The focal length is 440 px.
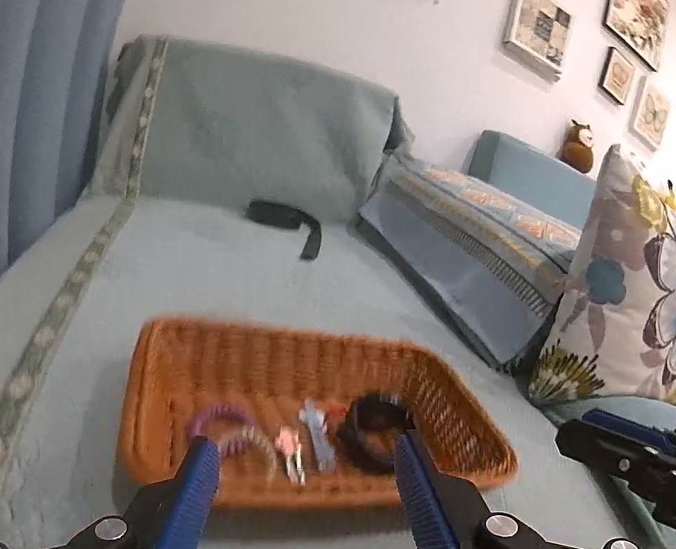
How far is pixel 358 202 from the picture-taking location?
4.039 ft

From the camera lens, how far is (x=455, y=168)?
153.0 cm

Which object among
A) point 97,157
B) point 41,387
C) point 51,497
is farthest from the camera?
point 97,157

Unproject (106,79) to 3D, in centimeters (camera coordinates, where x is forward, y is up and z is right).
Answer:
(102.3, 58.2, -63.6)

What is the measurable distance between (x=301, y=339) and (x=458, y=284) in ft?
1.535

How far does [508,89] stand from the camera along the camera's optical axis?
145.3 centimetres

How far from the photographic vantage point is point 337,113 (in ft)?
3.869

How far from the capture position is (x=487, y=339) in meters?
0.679

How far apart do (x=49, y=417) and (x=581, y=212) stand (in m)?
1.843

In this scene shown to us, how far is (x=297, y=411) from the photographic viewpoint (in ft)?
1.224

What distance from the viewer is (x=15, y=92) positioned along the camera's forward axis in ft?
1.660

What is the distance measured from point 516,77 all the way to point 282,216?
1094mm

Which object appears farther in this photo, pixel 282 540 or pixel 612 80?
pixel 612 80

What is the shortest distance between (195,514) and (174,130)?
1120 mm

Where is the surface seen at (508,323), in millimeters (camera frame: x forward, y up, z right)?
(660, -72, 275)

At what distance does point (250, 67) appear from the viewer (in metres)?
1.079

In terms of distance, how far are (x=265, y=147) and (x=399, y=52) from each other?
23.27 inches

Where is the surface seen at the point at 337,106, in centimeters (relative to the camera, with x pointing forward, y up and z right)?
(117.5, 48.1, 0.4)

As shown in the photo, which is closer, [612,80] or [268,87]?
[268,87]

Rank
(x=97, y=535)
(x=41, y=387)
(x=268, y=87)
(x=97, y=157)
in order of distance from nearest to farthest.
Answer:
1. (x=97, y=535)
2. (x=41, y=387)
3. (x=97, y=157)
4. (x=268, y=87)

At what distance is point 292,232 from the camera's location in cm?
101.4

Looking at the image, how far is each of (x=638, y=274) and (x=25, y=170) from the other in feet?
3.272

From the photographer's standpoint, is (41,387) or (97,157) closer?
(41,387)
